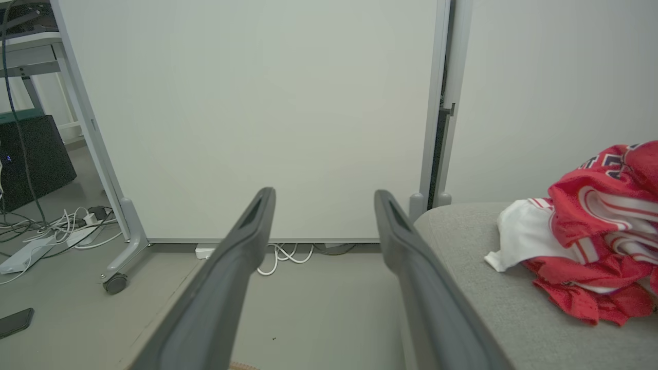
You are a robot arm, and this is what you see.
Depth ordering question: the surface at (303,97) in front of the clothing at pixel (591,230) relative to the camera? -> nope
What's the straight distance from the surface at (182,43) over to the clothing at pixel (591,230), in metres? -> Somewhere around 0.842m.
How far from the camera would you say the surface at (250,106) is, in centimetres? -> 68.8cm.
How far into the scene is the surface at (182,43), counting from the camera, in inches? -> I'd estimate 24.9in.
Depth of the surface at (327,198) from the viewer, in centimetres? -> 79.1cm, roughly.
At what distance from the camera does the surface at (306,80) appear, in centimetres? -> 65.1cm from the camera.
